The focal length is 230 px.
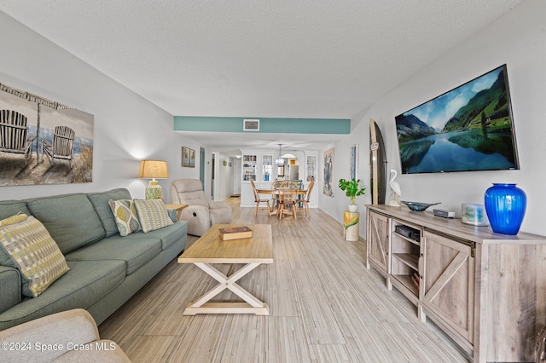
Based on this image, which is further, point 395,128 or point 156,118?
point 156,118

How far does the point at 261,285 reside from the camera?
7.63ft

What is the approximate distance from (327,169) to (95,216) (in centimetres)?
581

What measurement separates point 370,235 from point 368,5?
2266mm

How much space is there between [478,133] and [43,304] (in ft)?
9.97

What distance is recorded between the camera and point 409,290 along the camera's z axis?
6.56ft

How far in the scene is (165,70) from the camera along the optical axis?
279cm

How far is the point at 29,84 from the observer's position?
6.71 feet

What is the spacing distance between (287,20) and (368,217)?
2.24m

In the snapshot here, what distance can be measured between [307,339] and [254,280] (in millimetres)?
939

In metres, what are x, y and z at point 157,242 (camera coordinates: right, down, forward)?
(-1.16, 0.61, 2.30)

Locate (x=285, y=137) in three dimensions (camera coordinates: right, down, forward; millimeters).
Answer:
(292, -1036, 5402)

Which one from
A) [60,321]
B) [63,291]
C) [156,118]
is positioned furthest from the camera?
[156,118]

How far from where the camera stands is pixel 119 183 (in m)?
3.30

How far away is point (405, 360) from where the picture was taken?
144cm

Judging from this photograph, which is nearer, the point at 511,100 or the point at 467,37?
the point at 511,100

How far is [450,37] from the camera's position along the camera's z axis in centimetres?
205

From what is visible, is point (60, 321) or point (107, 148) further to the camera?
point (107, 148)

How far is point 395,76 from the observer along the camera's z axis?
2.85 m

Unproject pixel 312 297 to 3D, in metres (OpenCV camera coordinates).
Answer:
(0.37, 1.08, 2.13)

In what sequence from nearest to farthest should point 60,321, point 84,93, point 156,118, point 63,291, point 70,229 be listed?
point 60,321 → point 63,291 → point 70,229 → point 84,93 → point 156,118

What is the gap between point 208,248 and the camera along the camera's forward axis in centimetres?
194

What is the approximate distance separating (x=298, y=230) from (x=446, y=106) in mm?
3295
